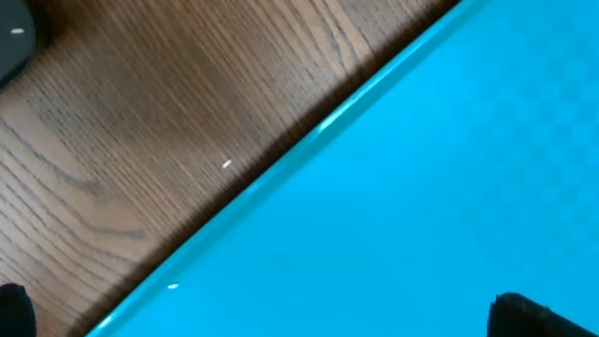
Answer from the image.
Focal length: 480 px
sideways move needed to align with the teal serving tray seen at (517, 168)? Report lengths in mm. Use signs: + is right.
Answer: 150
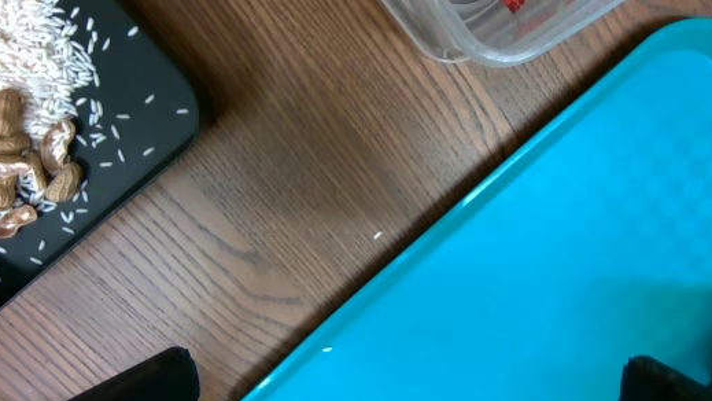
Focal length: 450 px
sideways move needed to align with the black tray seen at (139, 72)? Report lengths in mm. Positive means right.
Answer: -139
